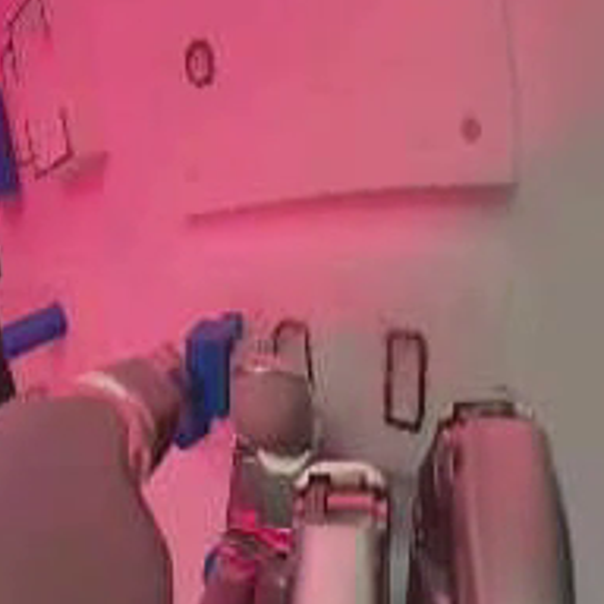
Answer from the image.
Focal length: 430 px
Between the spot at column 199, row 143 and the spot at column 58, row 250, what's the distance (cm)? No need to be exact.
The 3D distance between the spot at column 199, row 143 and the spot at column 58, row 250 comes to 12 cm.
What's the range from the camera to the spot at column 199, row 143 (cm)? No need to be exact.
From the lens, the spot at column 199, row 143 is about 14 cm away.
How far is the spot at column 221, row 105 from me, looking through this camera (cm)? No need to be exact.
From the look of it, the spot at column 221, row 105 is 13 cm from the camera.
